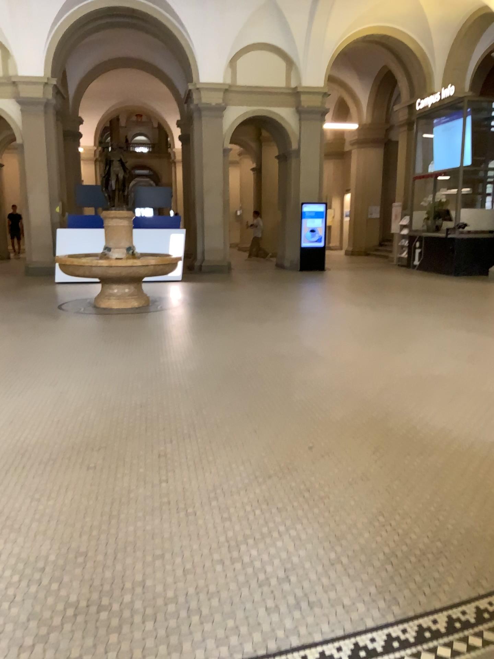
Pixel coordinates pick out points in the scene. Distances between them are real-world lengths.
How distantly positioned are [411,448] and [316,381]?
1427mm

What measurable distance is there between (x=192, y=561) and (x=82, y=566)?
444 millimetres

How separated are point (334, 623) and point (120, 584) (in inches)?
32.0

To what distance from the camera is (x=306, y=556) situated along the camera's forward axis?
228cm

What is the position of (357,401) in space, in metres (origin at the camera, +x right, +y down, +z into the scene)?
(0.83, 0.56, 4.18)

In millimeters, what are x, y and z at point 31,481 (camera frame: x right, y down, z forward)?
(-1147, 812, 2902)

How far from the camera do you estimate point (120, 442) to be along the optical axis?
341cm

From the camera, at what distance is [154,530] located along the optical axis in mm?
2471

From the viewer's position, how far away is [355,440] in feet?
11.4

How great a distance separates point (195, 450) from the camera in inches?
130

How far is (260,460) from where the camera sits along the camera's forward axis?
3176mm

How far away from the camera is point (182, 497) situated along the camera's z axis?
9.07 ft

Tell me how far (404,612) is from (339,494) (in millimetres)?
857

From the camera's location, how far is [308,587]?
82.4 inches

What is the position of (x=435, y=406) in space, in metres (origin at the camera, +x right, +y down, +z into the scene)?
(1.38, 0.59, 4.07)

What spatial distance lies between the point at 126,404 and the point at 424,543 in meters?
2.46

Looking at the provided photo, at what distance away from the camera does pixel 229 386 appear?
4551 millimetres
